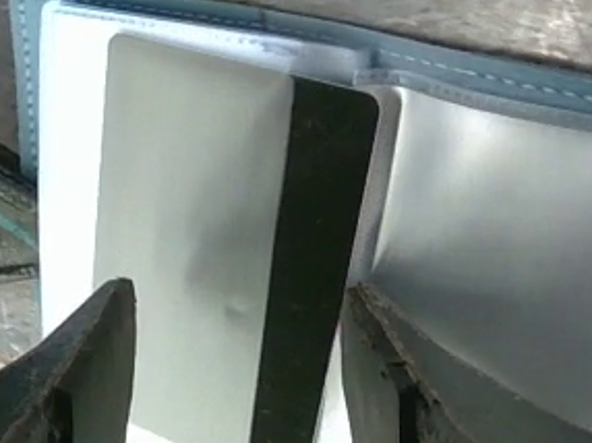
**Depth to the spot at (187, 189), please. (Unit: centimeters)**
15.5 cm.

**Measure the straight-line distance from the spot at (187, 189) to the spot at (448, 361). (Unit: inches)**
2.7 in.

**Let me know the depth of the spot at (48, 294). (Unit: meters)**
0.182 m.

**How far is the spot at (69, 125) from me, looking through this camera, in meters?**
0.165 m.

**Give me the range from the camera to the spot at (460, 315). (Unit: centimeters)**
14.1 cm.

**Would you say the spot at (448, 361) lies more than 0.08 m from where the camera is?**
Yes.

